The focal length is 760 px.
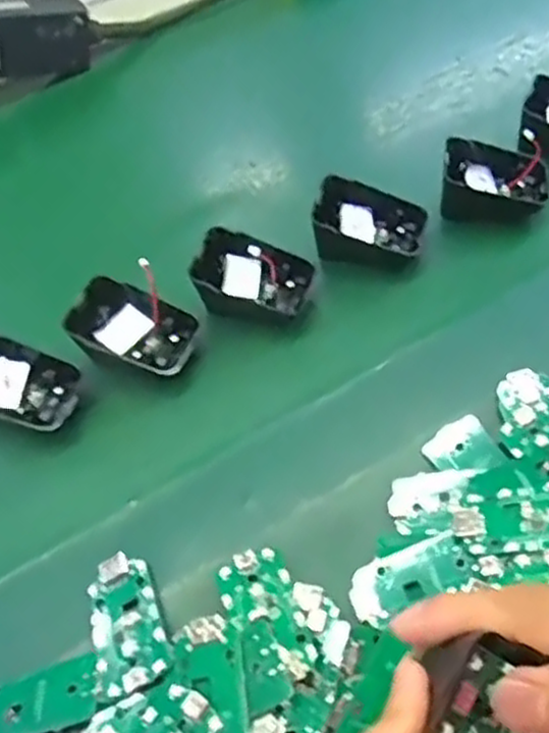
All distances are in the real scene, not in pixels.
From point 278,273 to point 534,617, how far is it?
268mm

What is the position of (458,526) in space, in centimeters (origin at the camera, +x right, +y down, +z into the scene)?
(8.7, 7.5, 35.8)

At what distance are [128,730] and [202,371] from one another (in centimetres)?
19.2

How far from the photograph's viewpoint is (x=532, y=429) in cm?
37.7

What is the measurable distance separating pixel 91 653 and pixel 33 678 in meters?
0.027

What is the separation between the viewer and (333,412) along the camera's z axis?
41.2 cm

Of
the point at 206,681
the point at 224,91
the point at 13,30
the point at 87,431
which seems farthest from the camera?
the point at 224,91

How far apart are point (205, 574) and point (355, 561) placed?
0.235 ft

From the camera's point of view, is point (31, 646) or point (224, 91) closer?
point (31, 646)

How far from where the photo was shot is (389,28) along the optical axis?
0.809 metres

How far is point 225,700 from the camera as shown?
1.039ft

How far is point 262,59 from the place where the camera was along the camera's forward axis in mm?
862

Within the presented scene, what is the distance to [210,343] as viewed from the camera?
18.14 inches

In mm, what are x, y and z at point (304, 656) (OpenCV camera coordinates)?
(13, 124, 338)

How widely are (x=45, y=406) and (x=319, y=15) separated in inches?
22.85

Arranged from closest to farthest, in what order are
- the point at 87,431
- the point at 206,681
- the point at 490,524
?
the point at 206,681 → the point at 490,524 → the point at 87,431

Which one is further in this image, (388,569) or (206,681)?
(388,569)

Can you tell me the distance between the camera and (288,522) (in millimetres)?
380

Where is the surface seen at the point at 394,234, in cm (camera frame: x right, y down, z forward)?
(7.5, -8.2, 46.6)

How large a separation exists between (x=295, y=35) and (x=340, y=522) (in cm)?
64.1

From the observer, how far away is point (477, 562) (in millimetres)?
349

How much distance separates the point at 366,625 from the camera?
346mm

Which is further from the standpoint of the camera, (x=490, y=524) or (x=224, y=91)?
(x=224, y=91)
